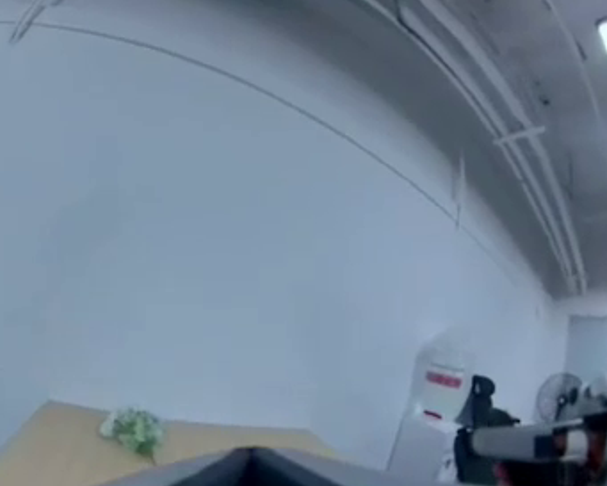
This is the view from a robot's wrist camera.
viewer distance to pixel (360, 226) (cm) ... 143.2
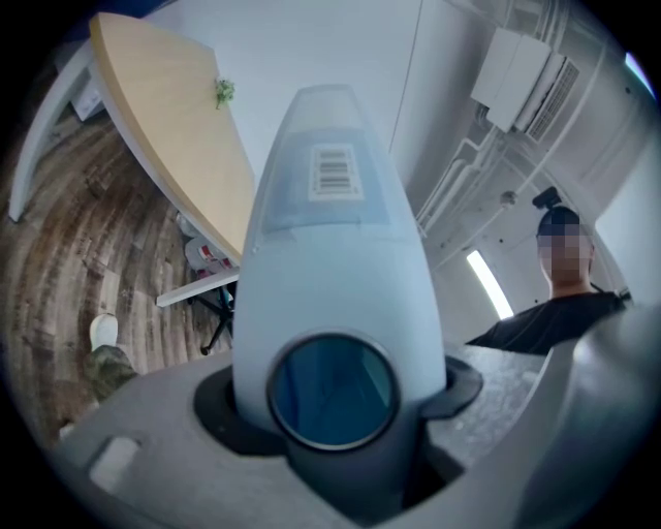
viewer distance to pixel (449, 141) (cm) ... 153.5
